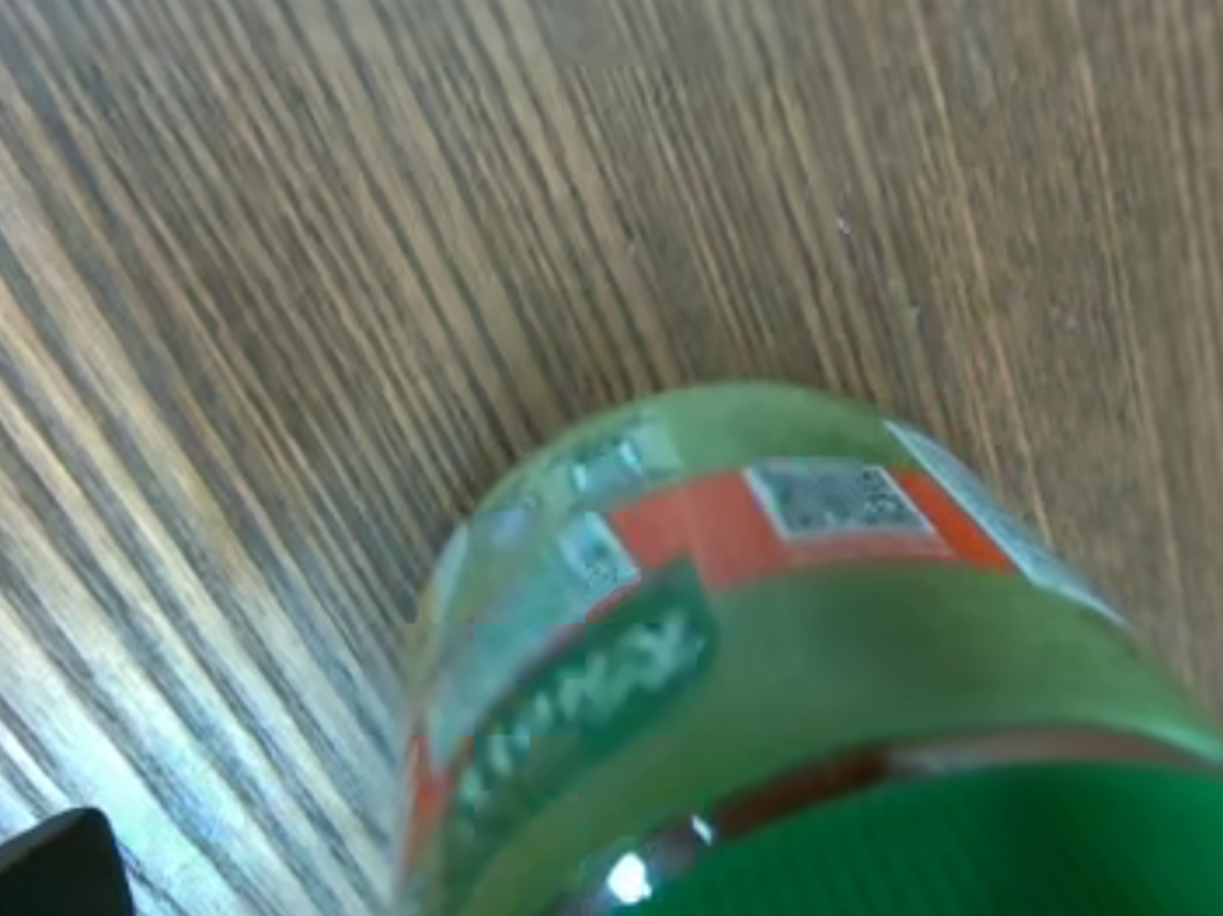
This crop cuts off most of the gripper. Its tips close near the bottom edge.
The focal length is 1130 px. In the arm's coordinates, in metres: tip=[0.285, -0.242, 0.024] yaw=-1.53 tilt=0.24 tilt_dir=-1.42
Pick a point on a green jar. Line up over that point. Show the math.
Green jar: at (768, 712)
Where the gripper would land: (615, 642)
Offset right in the picture ≈ -0.002 m
Offset up in the picture ≈ 0.033 m (measured in the arm's xy plane; from this camera angle, the point appears below the landing spot)
Picture right, in the arm's axes = (cos(yaw), sin(yaw)) = (cos(-1.53), sin(-1.53)) = (0.041, -0.999)
Picture up, in the arm's axes = (-sin(yaw), cos(yaw)) = (0.999, 0.041)
Move = offset right × picture right + offset up × picture up = -0.002 × (0.041, -0.999) + 0.033 × (0.999, 0.041) = (0.033, 0.003) m
Goal = tip + move = (0.285, -0.242) + (0.033, 0.003) = (0.318, -0.239) m
Length of the move = √(0.033² + 0.003²) = 0.033 m
Lined up before the move (within 0.02 m)? 0.033 ≥ 0.02, so no
